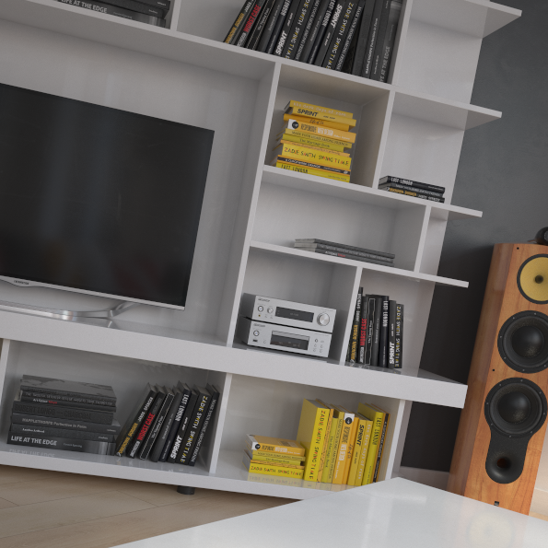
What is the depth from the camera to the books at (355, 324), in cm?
295.5
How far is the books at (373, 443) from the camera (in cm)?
294.4
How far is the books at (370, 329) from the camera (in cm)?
295.9
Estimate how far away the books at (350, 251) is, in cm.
294.1
